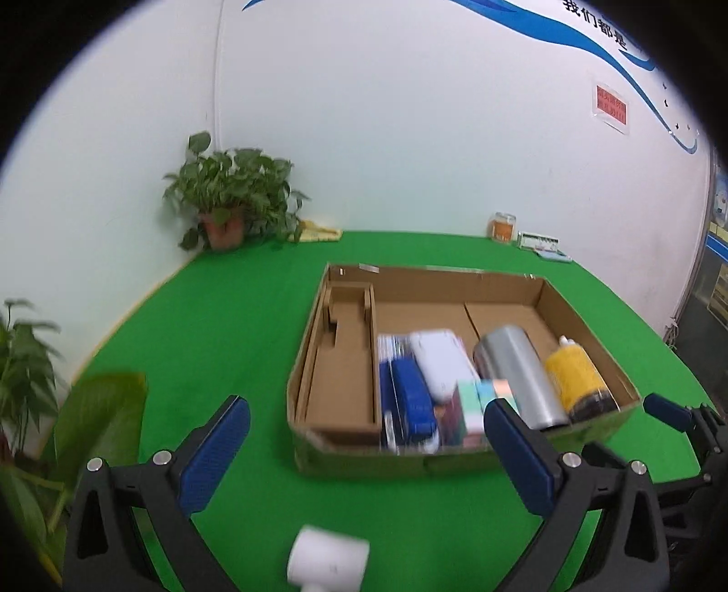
How far away does the point at x=328, y=327 sit from the point where this was shot in cm? A rough figure will do.
Answer: ~39 cm
Camera-to-point at x=321, y=349 range in cm? A rough figure will do.
Answer: ~35 cm
checking depth order, the point at x=512, y=319 or the point at x=277, y=145 nearer the camera?
Answer: the point at x=512, y=319
What's the distance to the point at x=203, y=421 from the camera position in cm? A rough figure will do.
Answer: ~30 cm
I'd like the distance from the camera to the point at x=501, y=126. Measure in cm. A rough figure will do.
Answer: ~75 cm
Depth estimate for the point at x=308, y=77, please. Measure in cm. A rough figure will do.
Answer: ~67 cm
How far from the point at x=512, y=319 is the point at x=321, y=349 in cm? A rough figure will do.
Answer: ~38 cm
Based on this photo, what's the distance between the point at x=277, y=145 and the point at x=501, y=126 in cm? A rough figure will do.
Answer: ~80 cm
